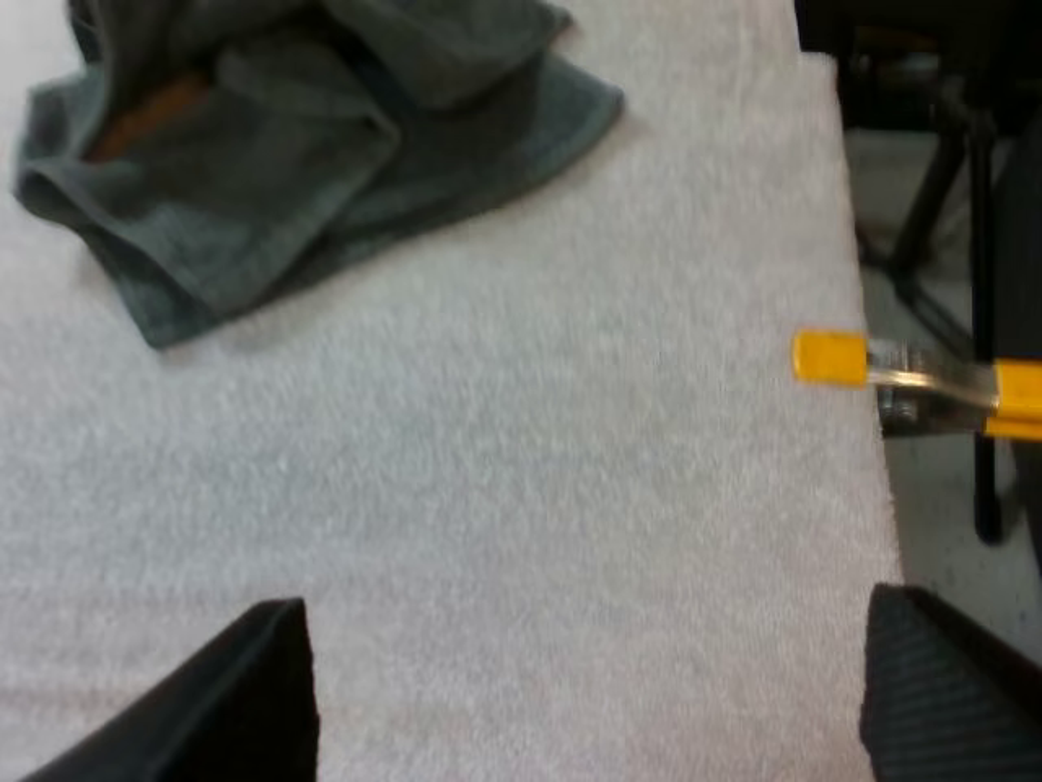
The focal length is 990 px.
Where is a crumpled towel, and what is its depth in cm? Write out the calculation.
Pixel: (279, 147)
Edge pixels: (17, 174), (559, 174)
Apparent size = 559 - 17 = 542 px
Actual size ≈ 25.3 cm
Depth = focal length · actual size / apparent size = 990 · 25.3 / 542 = 46.2 cm
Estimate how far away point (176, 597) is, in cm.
41.9
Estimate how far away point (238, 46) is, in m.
0.490
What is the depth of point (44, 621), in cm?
41.9
